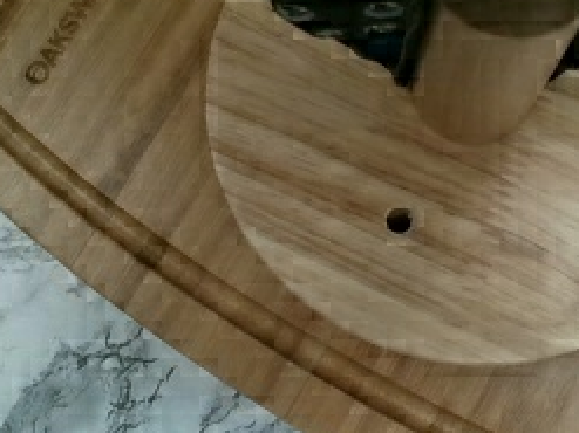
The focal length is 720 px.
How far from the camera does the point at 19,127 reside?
24.0 centimetres

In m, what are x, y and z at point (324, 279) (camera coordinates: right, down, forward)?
(0.009, 0.016, 0.178)

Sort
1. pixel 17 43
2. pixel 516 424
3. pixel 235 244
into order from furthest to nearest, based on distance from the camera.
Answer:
1. pixel 17 43
2. pixel 235 244
3. pixel 516 424

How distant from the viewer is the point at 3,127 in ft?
0.791

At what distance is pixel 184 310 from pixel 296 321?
1.36 inches

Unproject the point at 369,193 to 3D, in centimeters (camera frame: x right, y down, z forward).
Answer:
(2.0, -0.6, 17.7)

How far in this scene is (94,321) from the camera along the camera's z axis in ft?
0.804

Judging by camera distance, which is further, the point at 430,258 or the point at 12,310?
the point at 12,310

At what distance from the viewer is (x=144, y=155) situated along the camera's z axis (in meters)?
0.231

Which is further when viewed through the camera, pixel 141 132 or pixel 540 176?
pixel 141 132

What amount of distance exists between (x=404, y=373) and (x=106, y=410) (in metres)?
0.099

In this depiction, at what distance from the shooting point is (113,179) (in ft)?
0.759

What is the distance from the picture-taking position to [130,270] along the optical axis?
0.742ft

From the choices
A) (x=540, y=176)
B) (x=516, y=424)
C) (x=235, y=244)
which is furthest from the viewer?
(x=235, y=244)

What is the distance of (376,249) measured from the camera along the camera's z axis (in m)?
0.176

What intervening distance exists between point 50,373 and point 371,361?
10.9 cm

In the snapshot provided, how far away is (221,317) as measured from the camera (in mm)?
219

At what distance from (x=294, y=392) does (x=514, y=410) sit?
0.206ft

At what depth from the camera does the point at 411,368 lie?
0.207 metres

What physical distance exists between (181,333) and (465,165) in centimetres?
10.1

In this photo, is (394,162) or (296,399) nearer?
(394,162)

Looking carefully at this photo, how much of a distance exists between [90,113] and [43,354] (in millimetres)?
82

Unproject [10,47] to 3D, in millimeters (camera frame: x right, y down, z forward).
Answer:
(-92, -56, 244)
